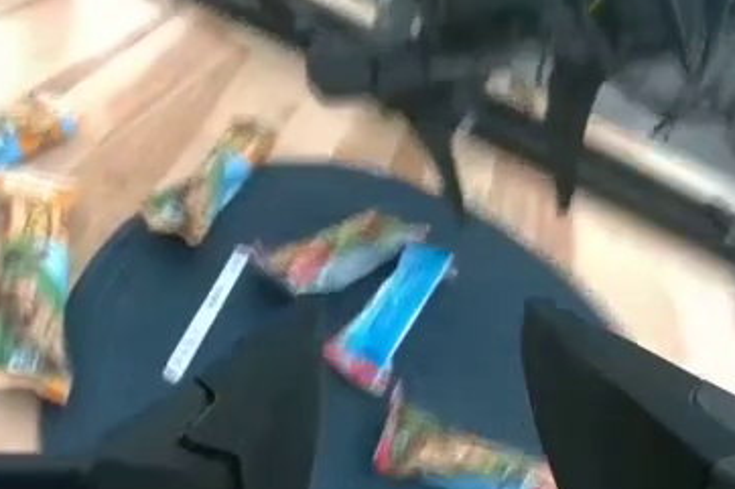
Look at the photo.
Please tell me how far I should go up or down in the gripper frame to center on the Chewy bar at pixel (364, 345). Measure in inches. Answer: 5.6 inches down
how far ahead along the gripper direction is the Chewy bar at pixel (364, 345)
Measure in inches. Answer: ~8.5 inches
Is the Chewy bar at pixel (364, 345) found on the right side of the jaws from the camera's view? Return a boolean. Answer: false
